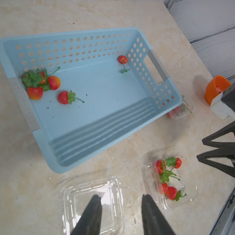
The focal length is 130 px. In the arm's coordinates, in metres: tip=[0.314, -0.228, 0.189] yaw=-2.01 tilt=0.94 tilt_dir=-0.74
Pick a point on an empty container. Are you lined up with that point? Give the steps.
Empty container: at (107, 207)
Where the gripper would land if lowered vertically: (81, 188)
Error right in the image ≈ 0.052 m
Error up in the image ≈ -0.032 m
Image right, in the arm's axes = (cos(yaw), sin(yaw)) = (cos(-2.01), sin(-2.01)) = (-0.425, -0.905)
Image up, in the arm's axes = (-sin(yaw), cos(yaw)) = (0.905, -0.425)
Move = error right · image right + error up · image up = 0.052 · (-0.425, -0.905) + (-0.032) · (0.905, -0.425) = (-0.051, -0.033) m
Target = tip + move = (0.314, -0.228) + (-0.051, -0.033) = (0.263, -0.261) m
Distance to move = √((-0.051)² + (-0.033)²) = 0.061 m
Lined up (within 0.02 m)? 0.061 ≥ 0.02, so no
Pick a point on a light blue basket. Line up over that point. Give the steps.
Light blue basket: at (88, 34)
Where the gripper would land if lowered vertically: (81, 188)
Error right in the image ≈ -0.025 m (measured parallel to the ground, though from here the point appears right of the landing spot)
Error up in the image ≈ 0.259 m
Image right, in the arm's axes = (cos(yaw), sin(yaw)) = (cos(-2.01), sin(-2.01)) = (-0.425, -0.905)
Image up, in the arm's axes = (-sin(yaw), cos(yaw)) = (0.905, -0.425)
Move = error right · image right + error up · image up = -0.025 · (-0.425, -0.905) + 0.259 · (0.905, -0.425) = (0.245, -0.087) m
Target = tip + move = (0.314, -0.228) + (0.245, -0.087) = (0.559, -0.315) m
Distance to move = √(0.245² + (-0.087)²) = 0.260 m
Lined up before moving (within 0.02 m)? 0.260 ≥ 0.02, so no
